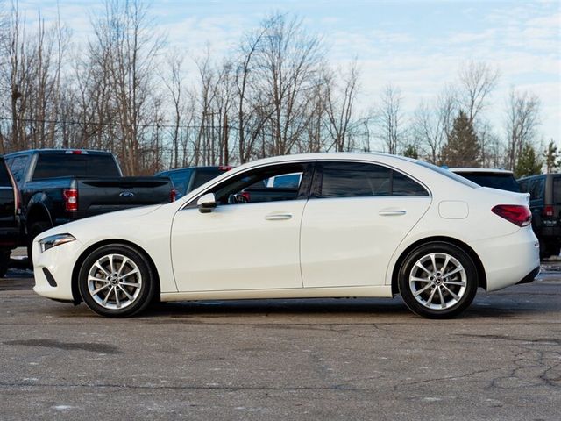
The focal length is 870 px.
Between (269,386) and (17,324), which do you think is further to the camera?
(17,324)

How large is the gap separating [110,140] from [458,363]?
142 feet

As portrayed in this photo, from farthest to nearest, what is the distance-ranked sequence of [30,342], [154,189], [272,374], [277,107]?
1. [277,107]
2. [154,189]
3. [30,342]
4. [272,374]

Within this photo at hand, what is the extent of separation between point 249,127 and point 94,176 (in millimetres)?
35090

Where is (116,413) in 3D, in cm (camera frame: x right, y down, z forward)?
(-89, 109, 469)

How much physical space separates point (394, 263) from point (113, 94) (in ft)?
132

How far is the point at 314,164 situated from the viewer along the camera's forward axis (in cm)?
820

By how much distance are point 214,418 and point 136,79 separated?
41.9 metres

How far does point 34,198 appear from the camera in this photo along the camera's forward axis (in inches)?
533

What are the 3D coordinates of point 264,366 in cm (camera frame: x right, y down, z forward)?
(-11, 106, 591)

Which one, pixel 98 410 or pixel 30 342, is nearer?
pixel 98 410

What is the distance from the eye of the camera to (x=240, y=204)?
8.12 metres

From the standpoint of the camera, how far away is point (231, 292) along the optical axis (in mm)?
8031

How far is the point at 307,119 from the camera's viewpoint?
166 ft

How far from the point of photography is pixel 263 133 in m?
49.1

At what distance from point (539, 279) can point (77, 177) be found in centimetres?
694

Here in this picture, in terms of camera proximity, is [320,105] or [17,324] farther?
[320,105]

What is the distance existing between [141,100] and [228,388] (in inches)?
1668

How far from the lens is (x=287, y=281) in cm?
795

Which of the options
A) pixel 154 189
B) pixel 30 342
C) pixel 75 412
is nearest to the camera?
pixel 75 412

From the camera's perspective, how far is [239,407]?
481cm

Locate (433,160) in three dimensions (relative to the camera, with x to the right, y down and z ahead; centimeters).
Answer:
(1213, -400, 6900)

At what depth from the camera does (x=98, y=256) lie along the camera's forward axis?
8.16m
